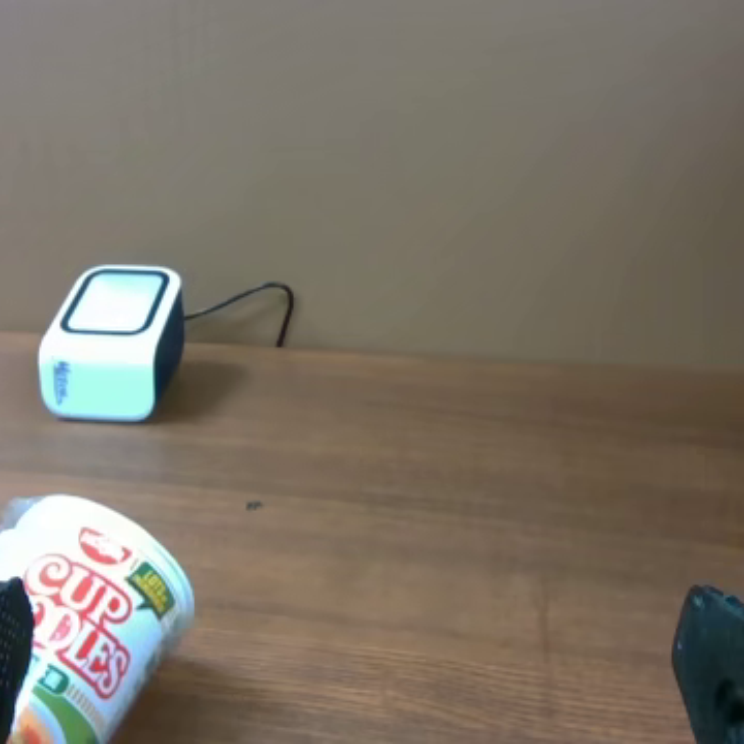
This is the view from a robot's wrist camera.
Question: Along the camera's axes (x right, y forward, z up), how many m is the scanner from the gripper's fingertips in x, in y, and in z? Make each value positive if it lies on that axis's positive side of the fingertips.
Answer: (-0.177, 0.403, 0.056)

